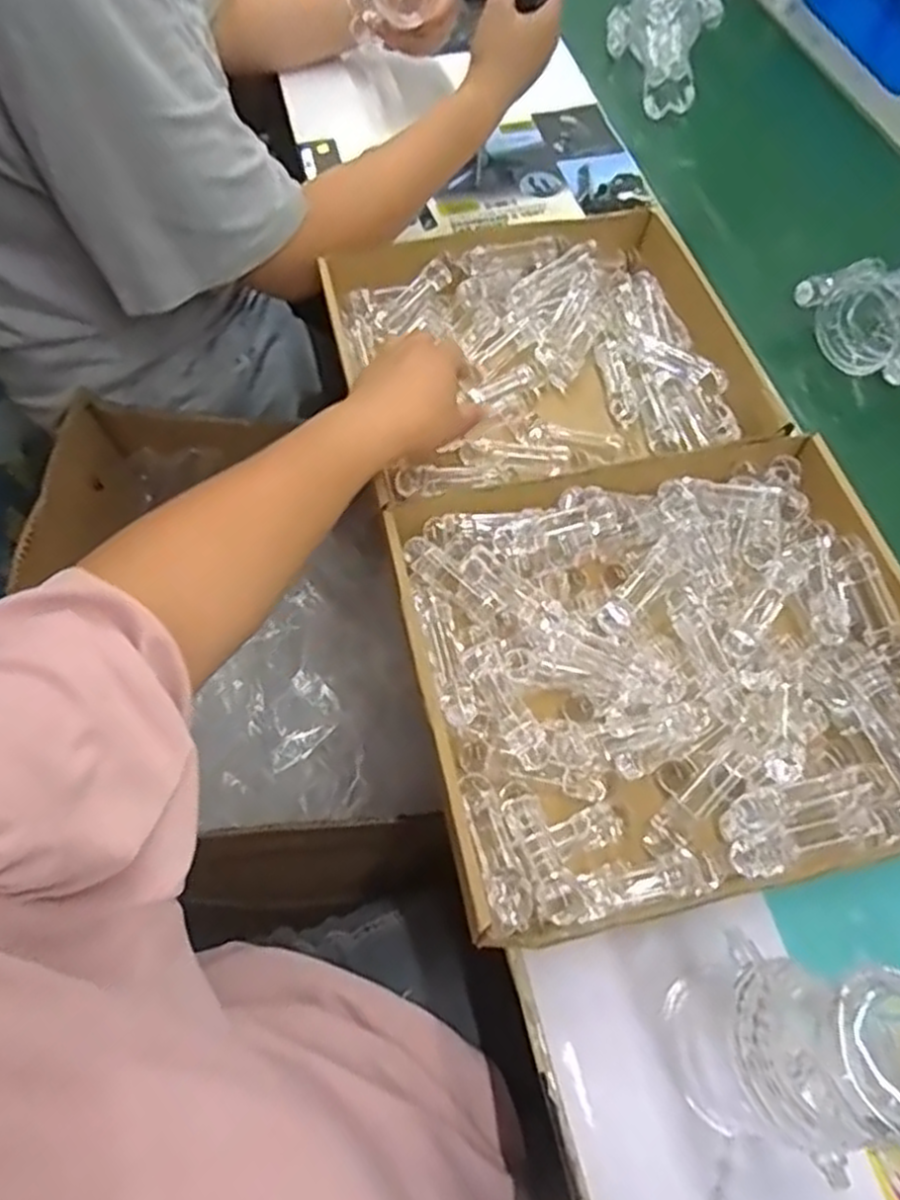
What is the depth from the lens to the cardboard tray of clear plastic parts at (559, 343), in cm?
61.7
